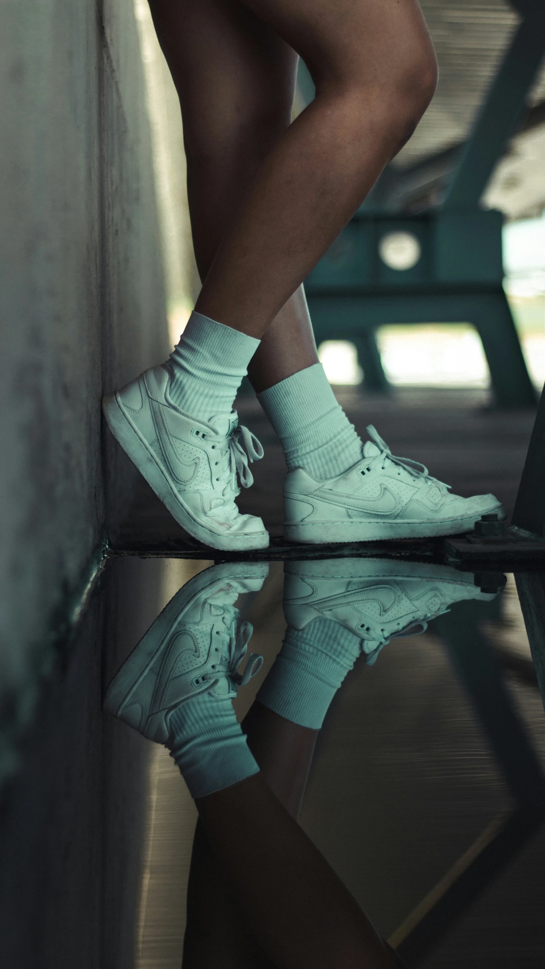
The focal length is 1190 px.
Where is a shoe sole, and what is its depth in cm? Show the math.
Position in the image: (380, 528)
Edges: (284, 536), (504, 517)
Size in the image = √((504 − 284)² + (536 − 517)²) = 221 px
Real size ≈ 27.2 cm
Distance = focal length × real size ÷ size in the image = 1190 × 27.2 ÷ 221 = 146.5 cm
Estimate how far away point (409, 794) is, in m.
0.863
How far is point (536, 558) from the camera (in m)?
1.389
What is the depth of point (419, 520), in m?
1.463
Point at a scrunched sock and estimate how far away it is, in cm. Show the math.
Position in the image: (312, 425)
Edges: (285, 379), (341, 474)
Size in the image = √((341 − 285)² + (474 − 379)²) = 110 px
Real size ≈ 13.5 cm
Distance = focal length × real size ÷ size in the image = 1190 × 13.5 ÷ 110 = 146.0 cm
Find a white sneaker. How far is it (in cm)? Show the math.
Position in the image: (379, 502)
Edges: (284, 502), (499, 502)
Size in the image = 499 − 284 = 215 px
Real size ≈ 26.3 cm
Distance = focal length × real size ÷ size in the image = 1190 × 26.3 ÷ 215 = 145.6 cm
